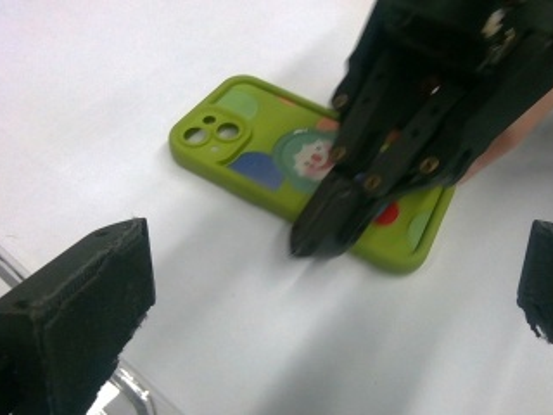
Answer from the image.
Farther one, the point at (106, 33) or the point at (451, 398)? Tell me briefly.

The point at (106, 33) is farther.

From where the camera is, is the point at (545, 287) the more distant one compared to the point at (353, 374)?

No.

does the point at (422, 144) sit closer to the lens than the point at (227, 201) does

Yes.

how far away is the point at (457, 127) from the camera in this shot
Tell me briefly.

13.6 centimetres, roughly.

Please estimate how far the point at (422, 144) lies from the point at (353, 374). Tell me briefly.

approx 9.9 centimetres

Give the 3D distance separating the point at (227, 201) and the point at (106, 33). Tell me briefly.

Just about 18.3 centimetres.

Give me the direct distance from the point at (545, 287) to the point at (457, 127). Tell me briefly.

Just about 7.5 centimetres.

